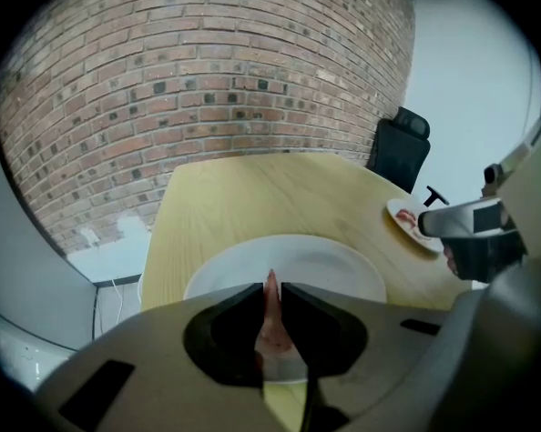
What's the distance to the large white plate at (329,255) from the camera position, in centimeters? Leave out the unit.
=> 14.1
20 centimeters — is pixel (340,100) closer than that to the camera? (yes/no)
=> no
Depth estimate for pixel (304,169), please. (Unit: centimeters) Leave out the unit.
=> 35.3
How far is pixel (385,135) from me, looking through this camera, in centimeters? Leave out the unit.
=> 76.9
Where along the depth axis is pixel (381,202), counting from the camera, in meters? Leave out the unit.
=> 0.256
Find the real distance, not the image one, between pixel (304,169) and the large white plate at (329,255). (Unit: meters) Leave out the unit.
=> 0.273
